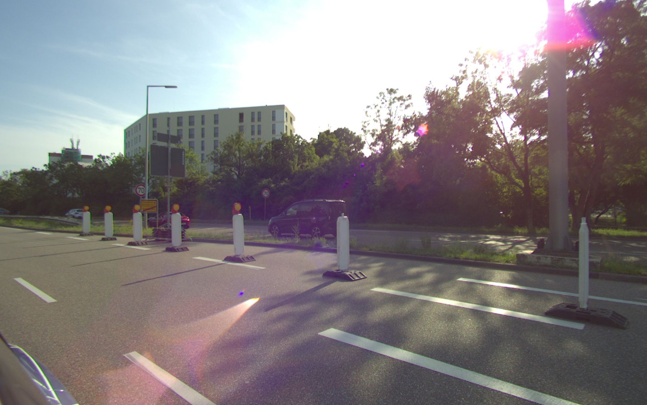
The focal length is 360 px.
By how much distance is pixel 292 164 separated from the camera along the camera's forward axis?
36930 mm

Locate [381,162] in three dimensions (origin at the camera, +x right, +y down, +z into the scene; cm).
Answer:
(543, -364, 3309)

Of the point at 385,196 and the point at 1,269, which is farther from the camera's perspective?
the point at 385,196

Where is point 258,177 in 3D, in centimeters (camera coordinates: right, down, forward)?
(-682, -255, 3724)

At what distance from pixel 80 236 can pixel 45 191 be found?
68.5m

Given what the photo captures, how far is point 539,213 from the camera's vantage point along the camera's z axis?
2445cm

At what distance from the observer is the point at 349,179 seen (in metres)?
29.8

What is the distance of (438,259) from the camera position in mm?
8605

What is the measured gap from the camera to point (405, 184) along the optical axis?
27.3 meters

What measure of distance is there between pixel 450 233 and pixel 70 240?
19327 mm

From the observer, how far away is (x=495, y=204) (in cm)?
2768

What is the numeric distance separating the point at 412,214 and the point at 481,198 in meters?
5.50

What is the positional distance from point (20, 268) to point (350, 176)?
22.6 meters

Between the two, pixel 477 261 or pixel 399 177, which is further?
pixel 399 177

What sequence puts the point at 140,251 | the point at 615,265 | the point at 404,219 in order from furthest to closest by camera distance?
1. the point at 404,219
2. the point at 140,251
3. the point at 615,265

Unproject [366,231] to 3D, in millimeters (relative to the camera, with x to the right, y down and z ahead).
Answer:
(1948, 1252, 15941)

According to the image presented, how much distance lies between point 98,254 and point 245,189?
23073 millimetres

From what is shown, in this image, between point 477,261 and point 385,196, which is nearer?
point 477,261

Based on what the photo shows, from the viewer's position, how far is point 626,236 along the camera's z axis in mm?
16200

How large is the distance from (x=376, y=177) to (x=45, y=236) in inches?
821

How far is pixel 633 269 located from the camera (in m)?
6.57

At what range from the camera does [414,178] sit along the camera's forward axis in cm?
2770

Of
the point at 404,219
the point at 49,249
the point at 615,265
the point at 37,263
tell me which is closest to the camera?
the point at 615,265
